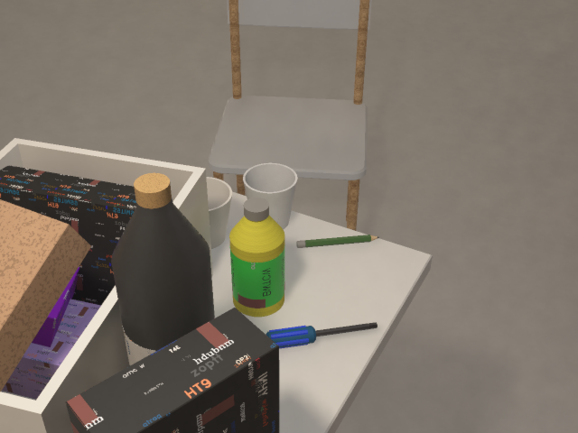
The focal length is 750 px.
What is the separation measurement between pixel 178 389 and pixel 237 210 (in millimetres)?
550

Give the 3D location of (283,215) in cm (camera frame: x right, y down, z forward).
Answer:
(-0.8, -0.2, 106.0)

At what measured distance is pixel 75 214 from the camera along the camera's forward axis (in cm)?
83.8

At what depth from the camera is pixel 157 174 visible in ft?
2.08

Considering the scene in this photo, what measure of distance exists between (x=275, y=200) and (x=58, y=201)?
31.0cm

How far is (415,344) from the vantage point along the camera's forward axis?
214.8cm

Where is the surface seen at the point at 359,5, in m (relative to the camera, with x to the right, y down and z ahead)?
(0.203, -0.605, 2.153)

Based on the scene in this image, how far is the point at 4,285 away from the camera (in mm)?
696

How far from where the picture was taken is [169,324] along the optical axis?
0.66 metres

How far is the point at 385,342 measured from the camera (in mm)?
931

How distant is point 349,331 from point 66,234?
0.36 m

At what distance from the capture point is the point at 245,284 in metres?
0.91

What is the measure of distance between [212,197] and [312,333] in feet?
0.91

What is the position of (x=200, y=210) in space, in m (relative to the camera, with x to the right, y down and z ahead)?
(-0.107, -0.007, 0.910)

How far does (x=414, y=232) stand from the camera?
256.6 centimetres

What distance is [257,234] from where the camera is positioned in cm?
87.6
